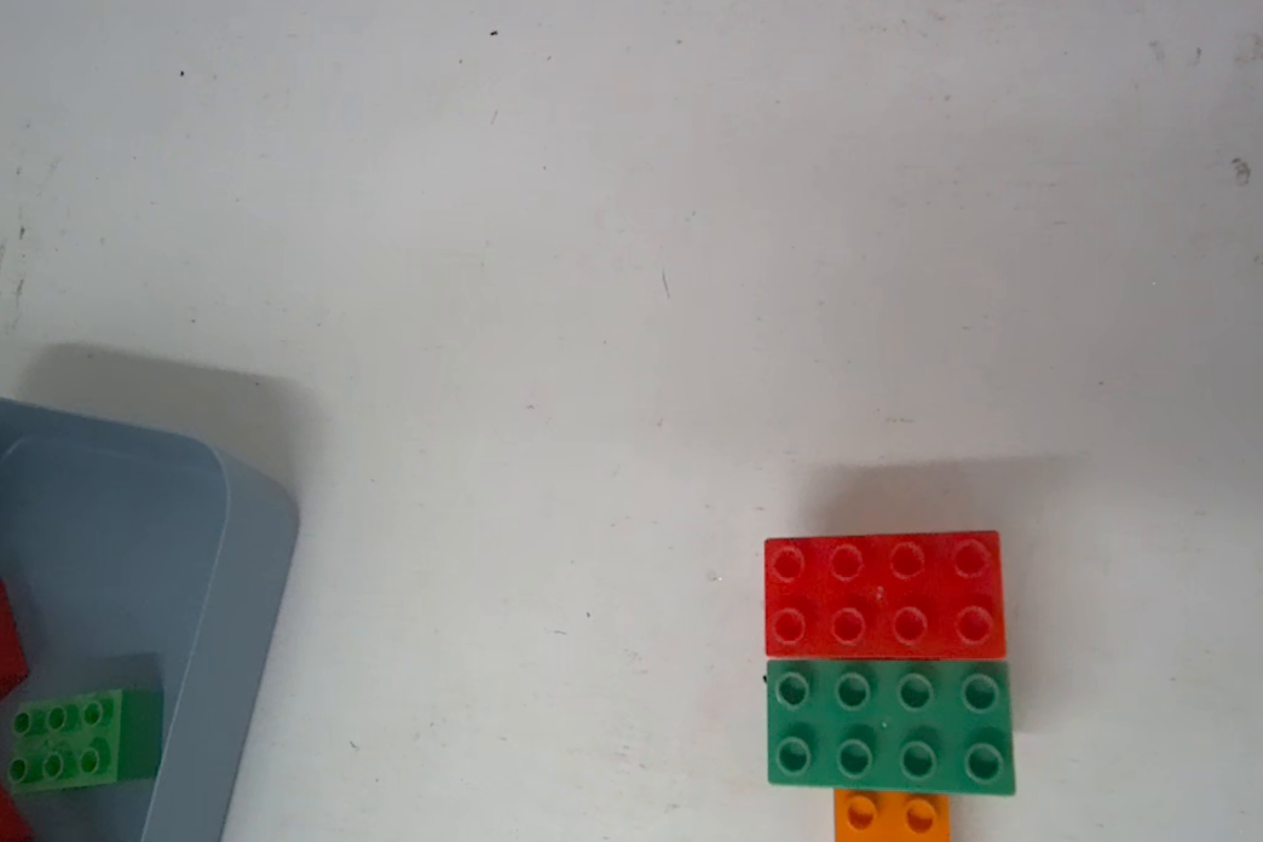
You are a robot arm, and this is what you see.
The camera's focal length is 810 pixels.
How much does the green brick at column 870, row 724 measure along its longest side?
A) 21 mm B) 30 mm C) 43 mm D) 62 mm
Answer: D)
